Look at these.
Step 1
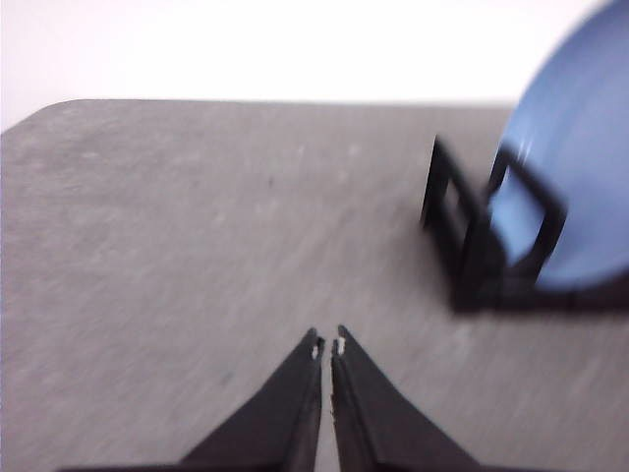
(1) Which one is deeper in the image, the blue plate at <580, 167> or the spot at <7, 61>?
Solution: spot at <7, 61>
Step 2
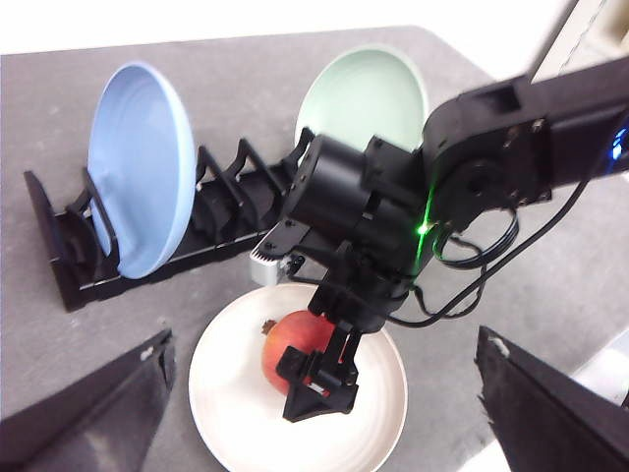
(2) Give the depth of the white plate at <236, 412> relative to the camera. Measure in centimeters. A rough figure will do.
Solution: 40
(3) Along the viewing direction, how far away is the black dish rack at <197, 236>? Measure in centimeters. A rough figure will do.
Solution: 51
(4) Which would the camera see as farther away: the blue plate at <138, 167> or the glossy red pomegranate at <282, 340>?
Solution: blue plate
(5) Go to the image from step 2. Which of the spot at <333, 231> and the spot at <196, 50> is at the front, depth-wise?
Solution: spot at <333, 231>
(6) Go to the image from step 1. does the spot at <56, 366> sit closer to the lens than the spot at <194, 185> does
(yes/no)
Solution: yes
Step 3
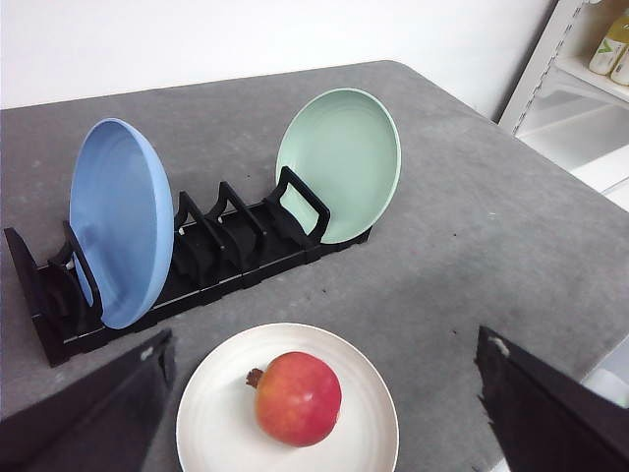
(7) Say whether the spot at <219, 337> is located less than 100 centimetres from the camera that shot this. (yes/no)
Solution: yes
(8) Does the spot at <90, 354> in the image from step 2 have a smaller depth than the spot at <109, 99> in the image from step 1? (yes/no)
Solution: yes
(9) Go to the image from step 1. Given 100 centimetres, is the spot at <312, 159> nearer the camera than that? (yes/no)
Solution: yes
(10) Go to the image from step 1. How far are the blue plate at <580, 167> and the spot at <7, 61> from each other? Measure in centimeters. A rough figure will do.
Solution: 75
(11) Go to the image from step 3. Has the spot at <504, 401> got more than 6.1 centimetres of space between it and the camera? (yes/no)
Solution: yes
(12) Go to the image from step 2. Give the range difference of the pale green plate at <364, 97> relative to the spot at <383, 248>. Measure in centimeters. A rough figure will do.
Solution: 30
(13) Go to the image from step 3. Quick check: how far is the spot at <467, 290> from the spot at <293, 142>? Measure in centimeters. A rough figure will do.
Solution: 32
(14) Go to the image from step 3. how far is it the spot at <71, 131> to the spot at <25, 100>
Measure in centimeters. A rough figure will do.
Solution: 10
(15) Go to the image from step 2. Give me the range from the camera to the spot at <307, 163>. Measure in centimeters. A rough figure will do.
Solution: 29
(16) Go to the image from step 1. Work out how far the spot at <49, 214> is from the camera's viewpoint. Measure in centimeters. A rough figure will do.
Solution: 40
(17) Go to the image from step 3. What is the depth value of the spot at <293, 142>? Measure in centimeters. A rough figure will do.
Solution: 62
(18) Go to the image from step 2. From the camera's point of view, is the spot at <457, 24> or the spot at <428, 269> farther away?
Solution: spot at <457, 24>
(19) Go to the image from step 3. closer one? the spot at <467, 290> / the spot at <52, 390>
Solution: spot at <52, 390>
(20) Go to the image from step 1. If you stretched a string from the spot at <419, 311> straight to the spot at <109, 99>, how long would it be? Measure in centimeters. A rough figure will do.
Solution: 61
